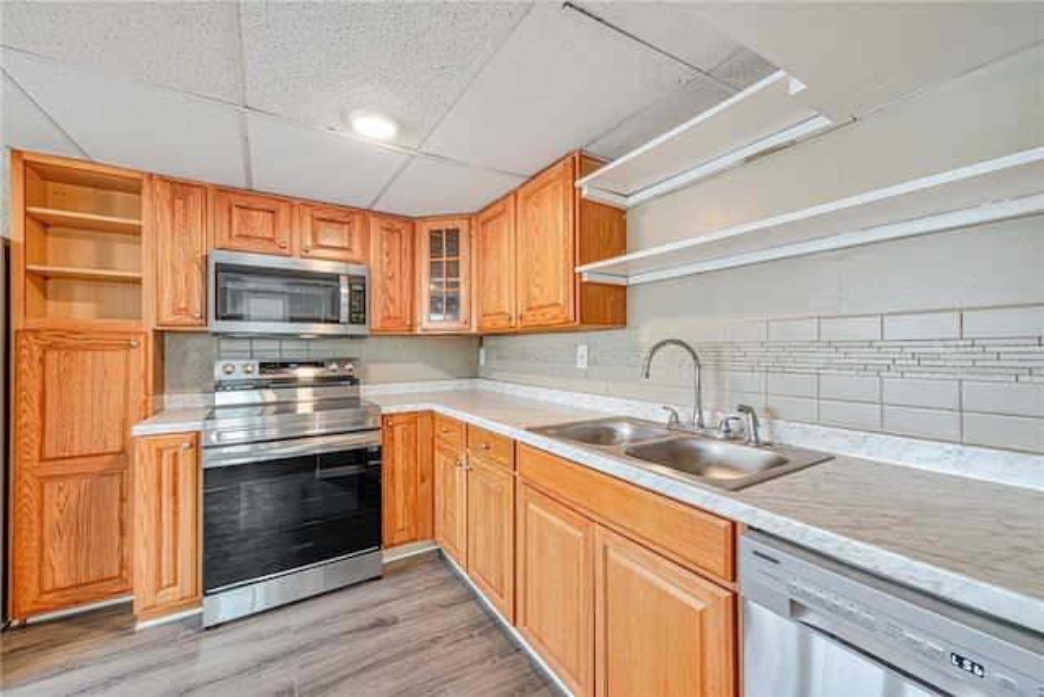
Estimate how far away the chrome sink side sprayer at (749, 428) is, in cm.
139.5
